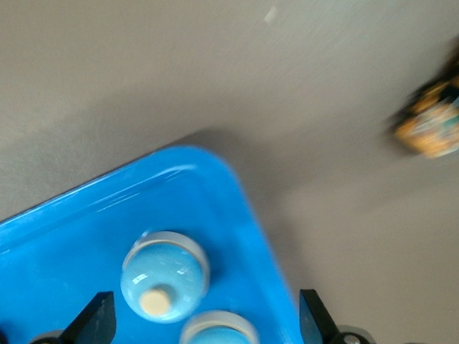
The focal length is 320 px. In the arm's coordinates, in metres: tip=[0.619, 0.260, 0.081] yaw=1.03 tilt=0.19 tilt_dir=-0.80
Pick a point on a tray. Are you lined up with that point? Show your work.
Tray: pixel (62, 246)
Where the gripper would land: (217, 228)
Error right in the picture ≈ -0.126 m
Error up in the picture ≈ -0.017 m
Picture right, in the arm's axes = (cos(yaw), sin(yaw)) = (cos(1.03), sin(1.03)) = (0.515, 0.857)
Picture up, in the arm's axes = (-sin(yaw), cos(yaw)) = (-0.857, 0.515)
Move = error right * picture right + error up * picture up = -0.126 * (0.515, 0.857) + (-0.017) * (-0.857, 0.515) = (-0.050, -0.117) m
New position = tip + move = (0.619, 0.260) + (-0.050, -0.117) = (0.569, 0.143) m
Length of the move = sqrt((-0.050)^2 + (-0.117)^2) = 0.127 m
Lined up (within 0.02 m)? 0.127 >= 0.02, so no
